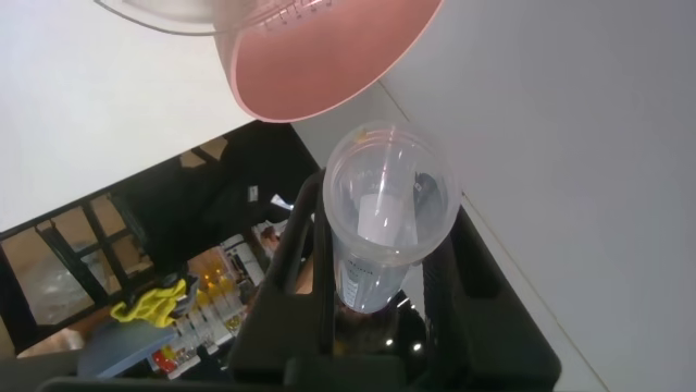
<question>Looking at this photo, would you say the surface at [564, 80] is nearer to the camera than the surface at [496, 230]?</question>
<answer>yes</answer>
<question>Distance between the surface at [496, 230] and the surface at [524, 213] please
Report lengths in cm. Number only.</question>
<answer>4.9</answer>
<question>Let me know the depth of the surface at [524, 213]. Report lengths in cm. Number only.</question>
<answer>34.4</answer>
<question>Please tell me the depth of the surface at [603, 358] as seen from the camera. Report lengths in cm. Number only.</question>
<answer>34.9</answer>
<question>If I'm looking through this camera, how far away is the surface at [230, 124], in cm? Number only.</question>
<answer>35.1</answer>
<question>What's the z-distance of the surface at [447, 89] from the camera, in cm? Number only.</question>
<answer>34.8</answer>
